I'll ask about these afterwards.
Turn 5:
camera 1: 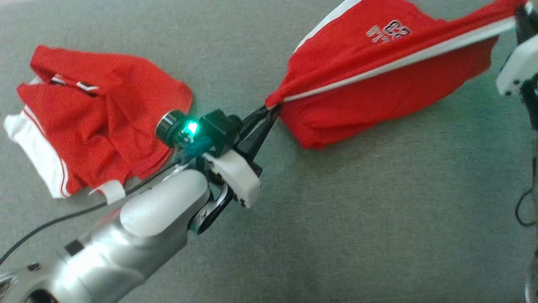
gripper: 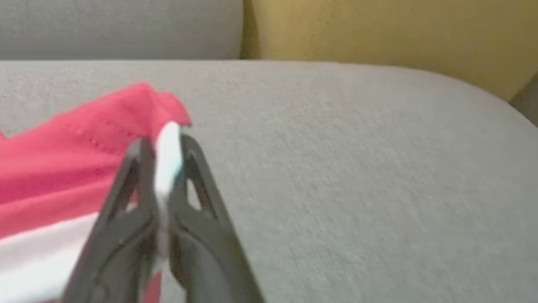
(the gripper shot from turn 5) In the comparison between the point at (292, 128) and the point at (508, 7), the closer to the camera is the point at (292, 128).
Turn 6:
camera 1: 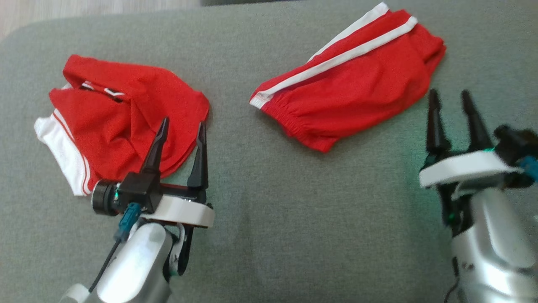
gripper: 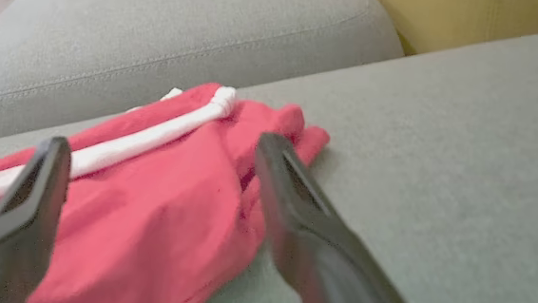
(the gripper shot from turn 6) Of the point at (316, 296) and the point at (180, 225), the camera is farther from the point at (180, 225).
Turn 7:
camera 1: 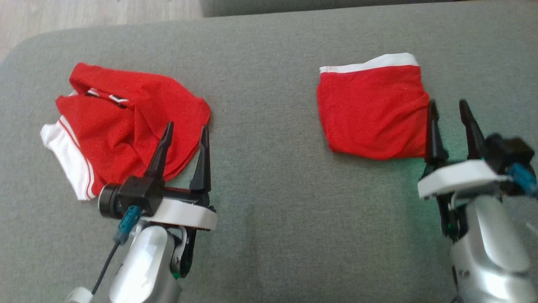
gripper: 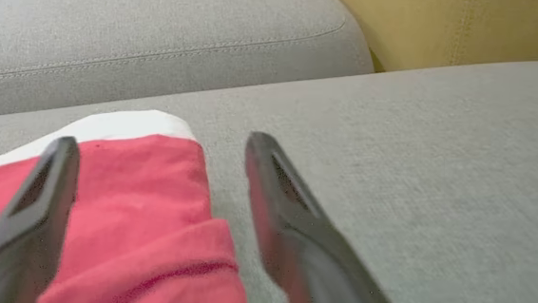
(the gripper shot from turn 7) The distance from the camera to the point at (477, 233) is 23 cm.
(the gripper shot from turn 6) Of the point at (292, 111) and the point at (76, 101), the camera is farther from the point at (76, 101).
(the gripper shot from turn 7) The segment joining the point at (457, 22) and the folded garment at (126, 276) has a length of 46 cm.
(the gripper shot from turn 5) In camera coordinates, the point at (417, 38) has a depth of 47 cm.
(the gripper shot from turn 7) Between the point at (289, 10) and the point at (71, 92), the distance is 27 cm.
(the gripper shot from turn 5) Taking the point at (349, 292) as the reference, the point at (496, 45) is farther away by 26 cm.
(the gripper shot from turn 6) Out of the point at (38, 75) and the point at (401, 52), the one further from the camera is the point at (401, 52).
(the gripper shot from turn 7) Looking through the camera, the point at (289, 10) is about 56 cm away.
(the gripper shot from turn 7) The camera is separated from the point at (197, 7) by 55 cm.
